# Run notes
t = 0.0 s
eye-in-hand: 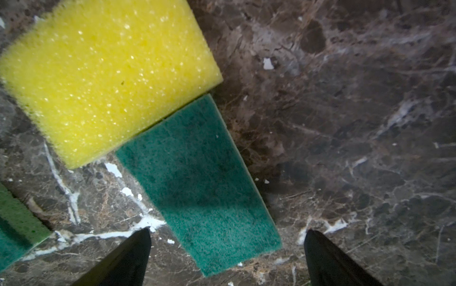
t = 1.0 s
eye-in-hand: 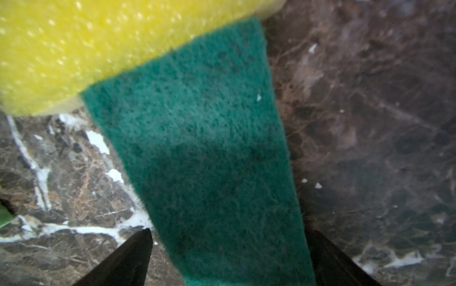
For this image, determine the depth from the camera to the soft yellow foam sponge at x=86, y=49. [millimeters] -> 55
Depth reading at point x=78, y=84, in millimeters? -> 66
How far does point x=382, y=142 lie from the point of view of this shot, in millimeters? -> 77
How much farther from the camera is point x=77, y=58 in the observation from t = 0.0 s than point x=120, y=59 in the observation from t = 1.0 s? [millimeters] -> 26
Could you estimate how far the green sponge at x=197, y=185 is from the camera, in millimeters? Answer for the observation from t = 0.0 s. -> 102
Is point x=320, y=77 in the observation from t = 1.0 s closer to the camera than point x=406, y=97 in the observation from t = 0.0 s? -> yep
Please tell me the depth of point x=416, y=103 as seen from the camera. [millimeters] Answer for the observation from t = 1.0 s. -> 71
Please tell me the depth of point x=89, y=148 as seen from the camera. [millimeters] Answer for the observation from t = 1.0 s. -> 91
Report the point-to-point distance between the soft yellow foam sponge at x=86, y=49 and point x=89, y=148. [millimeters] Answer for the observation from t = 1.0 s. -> 57
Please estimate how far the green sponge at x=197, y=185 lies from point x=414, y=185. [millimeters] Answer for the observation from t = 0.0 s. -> 166
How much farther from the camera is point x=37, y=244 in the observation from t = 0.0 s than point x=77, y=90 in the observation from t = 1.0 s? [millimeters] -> 73
